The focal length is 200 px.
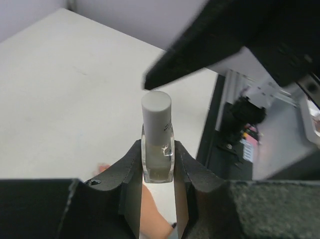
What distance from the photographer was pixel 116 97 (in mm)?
599

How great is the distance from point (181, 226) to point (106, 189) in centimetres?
4.8

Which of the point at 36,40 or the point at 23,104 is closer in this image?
the point at 23,104

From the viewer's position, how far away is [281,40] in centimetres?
11.3

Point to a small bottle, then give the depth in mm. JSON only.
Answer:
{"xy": [157, 124], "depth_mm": 105}

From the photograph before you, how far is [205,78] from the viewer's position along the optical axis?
0.751 meters

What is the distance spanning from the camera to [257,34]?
123 millimetres

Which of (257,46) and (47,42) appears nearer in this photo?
(257,46)

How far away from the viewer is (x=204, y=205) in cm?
4.9

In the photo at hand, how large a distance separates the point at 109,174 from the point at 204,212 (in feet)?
0.156

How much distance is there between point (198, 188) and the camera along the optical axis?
6.6 centimetres

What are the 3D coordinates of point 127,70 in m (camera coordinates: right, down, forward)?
(-0.115, -0.179, 0.677)

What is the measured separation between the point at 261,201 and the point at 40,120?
1.865ft

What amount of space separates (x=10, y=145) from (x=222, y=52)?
51.5cm

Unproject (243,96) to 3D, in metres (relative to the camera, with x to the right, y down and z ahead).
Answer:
(0.216, -0.069, 0.515)

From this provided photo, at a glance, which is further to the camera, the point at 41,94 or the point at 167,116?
the point at 41,94

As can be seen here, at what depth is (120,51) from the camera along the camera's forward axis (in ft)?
2.383

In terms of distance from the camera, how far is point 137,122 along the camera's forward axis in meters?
0.565
